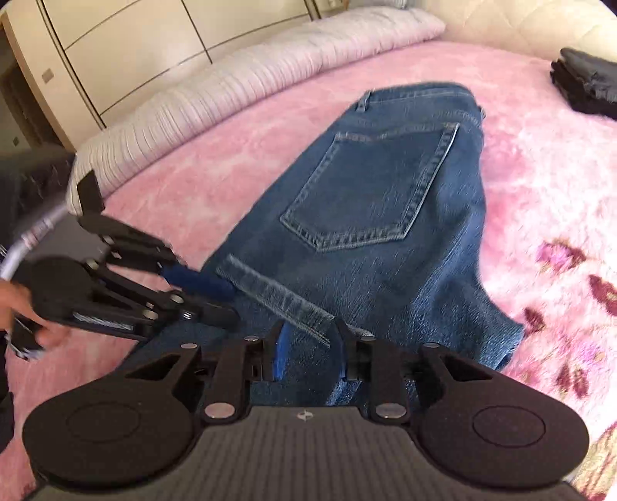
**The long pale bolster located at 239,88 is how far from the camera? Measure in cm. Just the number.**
63.9

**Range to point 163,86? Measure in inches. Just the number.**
58.4

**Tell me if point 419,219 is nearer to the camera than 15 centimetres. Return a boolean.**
False

